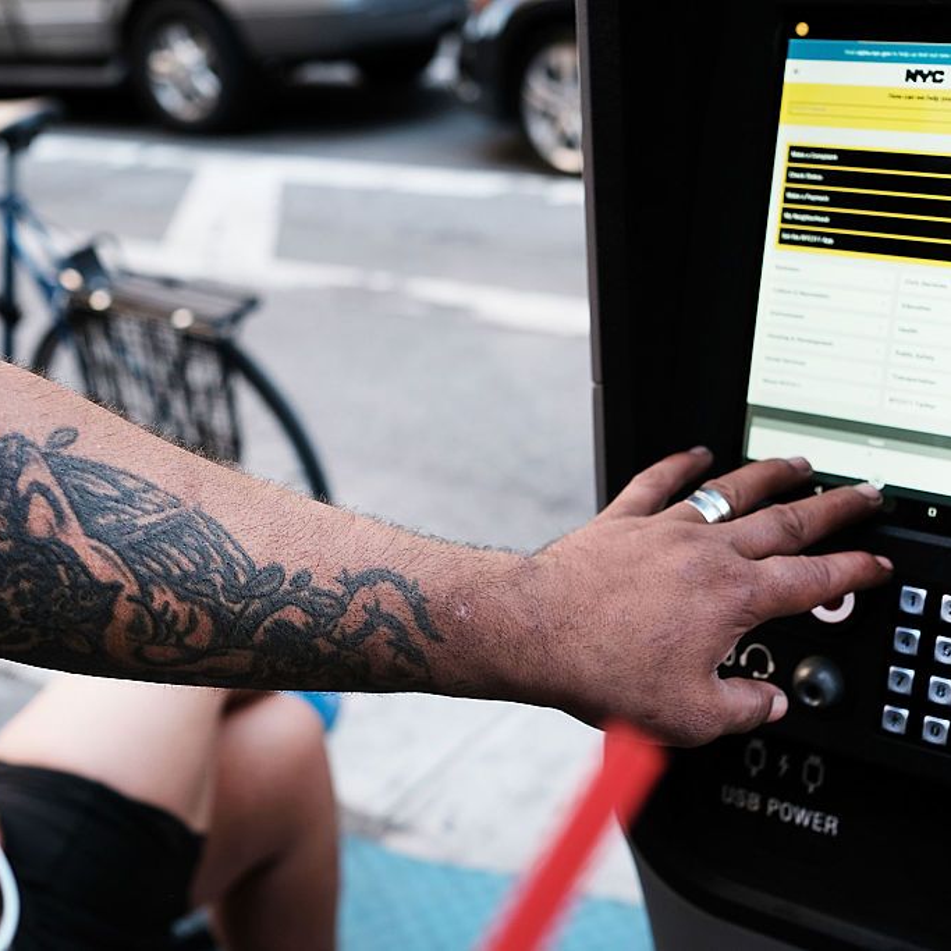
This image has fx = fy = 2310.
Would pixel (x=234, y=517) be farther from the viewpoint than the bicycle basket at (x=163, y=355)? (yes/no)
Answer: no
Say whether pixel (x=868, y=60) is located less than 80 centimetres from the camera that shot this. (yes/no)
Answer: no
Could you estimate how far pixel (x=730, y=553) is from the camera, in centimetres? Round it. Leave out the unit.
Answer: 161
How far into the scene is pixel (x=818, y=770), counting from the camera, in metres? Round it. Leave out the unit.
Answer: 1.83
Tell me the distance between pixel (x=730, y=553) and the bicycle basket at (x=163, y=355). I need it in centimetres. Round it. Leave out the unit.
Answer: 243
